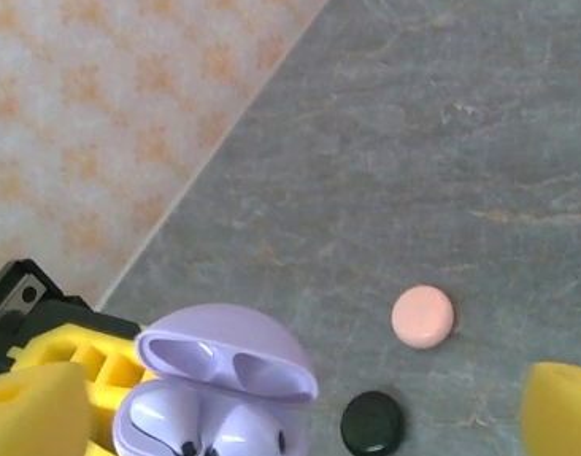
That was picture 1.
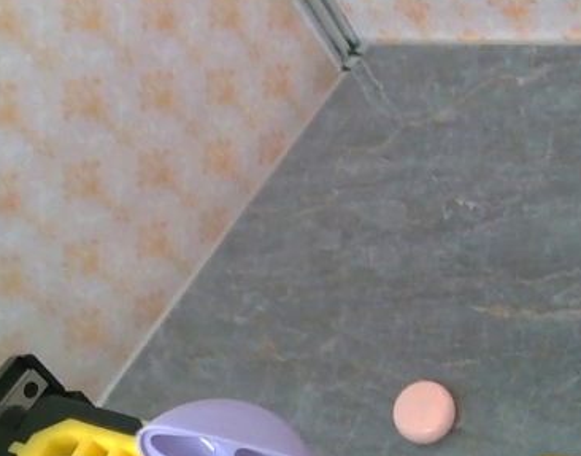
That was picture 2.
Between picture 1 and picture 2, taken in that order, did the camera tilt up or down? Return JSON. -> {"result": "up"}
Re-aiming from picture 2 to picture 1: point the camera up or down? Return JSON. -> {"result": "down"}
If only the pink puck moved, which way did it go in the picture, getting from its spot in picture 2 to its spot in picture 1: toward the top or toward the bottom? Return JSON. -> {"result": "toward the top"}
